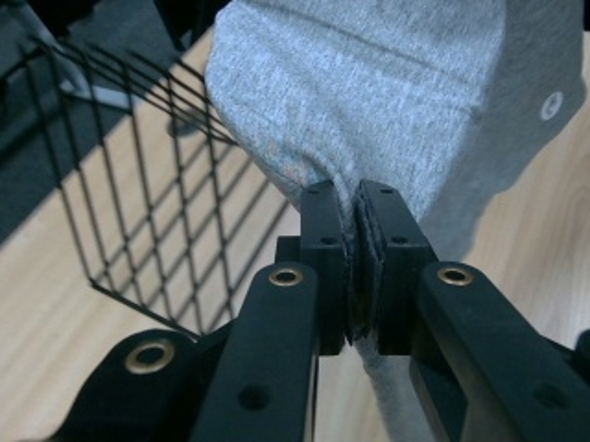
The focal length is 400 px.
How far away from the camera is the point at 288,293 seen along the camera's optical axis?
7.1 cm

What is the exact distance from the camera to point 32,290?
1.235 ft

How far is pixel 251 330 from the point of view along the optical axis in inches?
2.44

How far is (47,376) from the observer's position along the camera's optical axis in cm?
32.3

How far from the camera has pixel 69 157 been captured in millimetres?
1491

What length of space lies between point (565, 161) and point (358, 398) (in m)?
0.267

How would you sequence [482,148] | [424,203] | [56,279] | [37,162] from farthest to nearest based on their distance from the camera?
[37,162]
[56,279]
[482,148]
[424,203]

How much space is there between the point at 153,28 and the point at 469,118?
2.053 m

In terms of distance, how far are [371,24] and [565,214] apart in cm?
25.3

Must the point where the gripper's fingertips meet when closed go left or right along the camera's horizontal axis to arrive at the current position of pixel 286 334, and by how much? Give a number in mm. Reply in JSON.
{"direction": "left", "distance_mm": 18}

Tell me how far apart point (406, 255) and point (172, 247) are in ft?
1.041

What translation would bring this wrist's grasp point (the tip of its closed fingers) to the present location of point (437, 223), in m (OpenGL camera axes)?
(0.039, 0.001, -0.043)

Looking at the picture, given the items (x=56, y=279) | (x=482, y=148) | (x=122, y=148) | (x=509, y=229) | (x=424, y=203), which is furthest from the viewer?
(x=122, y=148)

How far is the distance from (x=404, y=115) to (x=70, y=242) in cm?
37.0

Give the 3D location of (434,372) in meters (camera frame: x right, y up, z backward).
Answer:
(0.025, -0.027, -0.070)

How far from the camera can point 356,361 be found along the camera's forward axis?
0.277m

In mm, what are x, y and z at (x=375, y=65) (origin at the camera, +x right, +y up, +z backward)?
(30, 58, -148)

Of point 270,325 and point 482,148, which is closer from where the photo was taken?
point 270,325

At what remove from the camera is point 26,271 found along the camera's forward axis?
15.36 inches

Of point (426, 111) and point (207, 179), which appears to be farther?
point (207, 179)

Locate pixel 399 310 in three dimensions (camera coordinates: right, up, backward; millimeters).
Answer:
(22, -19, -83)

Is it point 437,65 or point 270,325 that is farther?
point 437,65

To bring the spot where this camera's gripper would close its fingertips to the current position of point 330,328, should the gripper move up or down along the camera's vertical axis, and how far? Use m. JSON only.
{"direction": "down", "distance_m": 0.021}

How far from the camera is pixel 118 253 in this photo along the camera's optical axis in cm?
37.6

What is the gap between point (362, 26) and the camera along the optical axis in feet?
0.491

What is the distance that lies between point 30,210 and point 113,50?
85.5 centimetres

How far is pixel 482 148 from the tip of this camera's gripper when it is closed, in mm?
76
